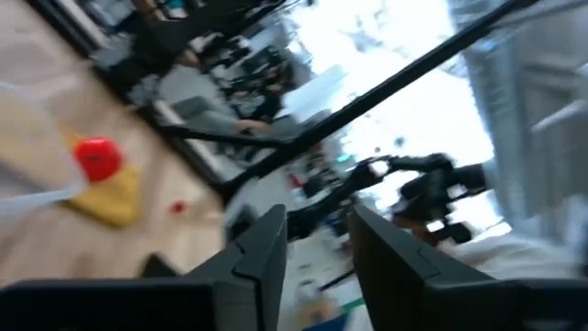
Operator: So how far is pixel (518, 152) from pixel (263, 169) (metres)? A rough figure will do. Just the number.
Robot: 2.6
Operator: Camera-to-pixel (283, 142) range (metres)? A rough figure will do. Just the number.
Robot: 0.8
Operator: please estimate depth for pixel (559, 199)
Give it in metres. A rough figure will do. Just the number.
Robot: 2.4
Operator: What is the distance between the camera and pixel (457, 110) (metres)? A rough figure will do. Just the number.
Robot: 3.2
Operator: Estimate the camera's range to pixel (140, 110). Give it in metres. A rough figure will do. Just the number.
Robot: 0.7
